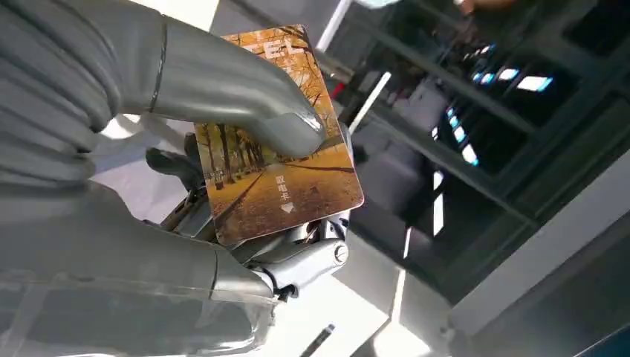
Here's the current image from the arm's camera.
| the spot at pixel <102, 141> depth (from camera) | 1.57 m |
